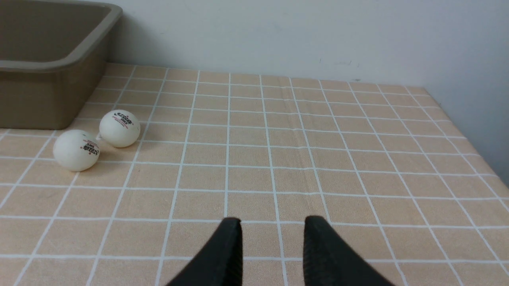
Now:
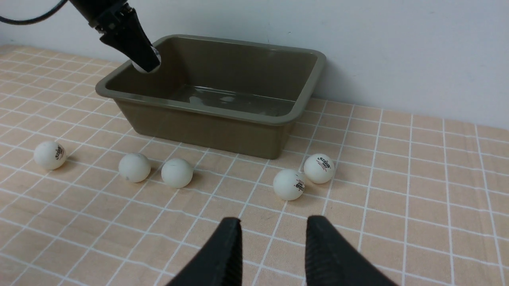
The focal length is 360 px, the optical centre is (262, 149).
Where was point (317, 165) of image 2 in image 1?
[115, 122]
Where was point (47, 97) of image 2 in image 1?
out of view
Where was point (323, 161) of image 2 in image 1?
[122, 116]
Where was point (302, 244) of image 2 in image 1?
[97, 218]
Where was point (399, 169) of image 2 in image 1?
[218, 122]
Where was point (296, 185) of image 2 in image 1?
[84, 147]
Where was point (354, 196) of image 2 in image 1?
[168, 154]
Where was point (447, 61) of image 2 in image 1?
[253, 11]
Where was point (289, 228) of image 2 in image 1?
[80, 203]
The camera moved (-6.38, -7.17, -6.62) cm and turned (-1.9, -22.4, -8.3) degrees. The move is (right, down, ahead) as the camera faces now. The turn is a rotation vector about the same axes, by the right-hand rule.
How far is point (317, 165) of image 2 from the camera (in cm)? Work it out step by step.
Same point in image 1: (115, 122)
Lens distortion: small
With the camera's turn undone = (115, 122) rotated by (1.9, 22.4, 8.3) degrees = (268, 103)
Disparity in y = 103 - 165 = -62 px
Pixels from centre = 103 - 149 = -46 px
Depth = (focal length * move down - pixels from centre * move ahead) / disparity = (360 * (-7.17) - (-46) * (-6.62)) / (-62) = (-2581.2 - 304.52) / (-62) = -2885.72 / (-62) = 46.5 cm
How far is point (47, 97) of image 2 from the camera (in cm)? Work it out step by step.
Same point in image 1: out of view, so can't triangulate
Estimated depth ~ 70.4 cm
